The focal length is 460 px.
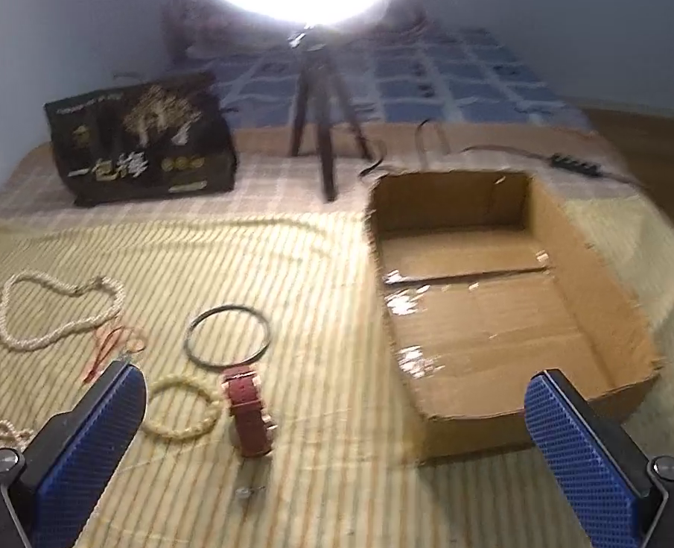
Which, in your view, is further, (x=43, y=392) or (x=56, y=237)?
(x=56, y=237)

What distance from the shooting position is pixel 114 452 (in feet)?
0.29

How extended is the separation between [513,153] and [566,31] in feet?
4.56

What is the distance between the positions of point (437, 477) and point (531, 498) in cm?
6.3

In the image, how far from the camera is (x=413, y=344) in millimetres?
343

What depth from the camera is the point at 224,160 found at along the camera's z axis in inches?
20.78

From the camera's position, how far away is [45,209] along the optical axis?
542 mm

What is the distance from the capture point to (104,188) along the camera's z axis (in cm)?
53.1

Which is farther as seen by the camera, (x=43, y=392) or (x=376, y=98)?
(x=376, y=98)

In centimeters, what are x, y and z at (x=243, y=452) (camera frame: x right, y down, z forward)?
(-5.7, 11.0, 26.3)

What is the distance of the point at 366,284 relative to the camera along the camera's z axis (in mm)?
406

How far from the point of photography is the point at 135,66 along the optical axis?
1013 millimetres

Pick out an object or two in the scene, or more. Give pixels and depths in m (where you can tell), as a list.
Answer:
- cream bead bracelet (178, 411)
- black printed package (141, 142): 0.508 m
- thin dark bangle (229, 336)
- tripod (323, 118): 0.508 m
- open cardboard box (485, 302): 0.374 m
- red watch (246, 411): 0.255 m

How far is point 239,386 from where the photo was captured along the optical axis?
0.864ft

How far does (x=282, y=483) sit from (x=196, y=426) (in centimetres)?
7.3

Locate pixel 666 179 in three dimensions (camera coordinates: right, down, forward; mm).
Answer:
(1101, -287, 1219)

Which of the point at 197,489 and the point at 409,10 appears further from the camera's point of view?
the point at 409,10

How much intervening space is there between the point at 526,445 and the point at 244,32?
1.22 metres
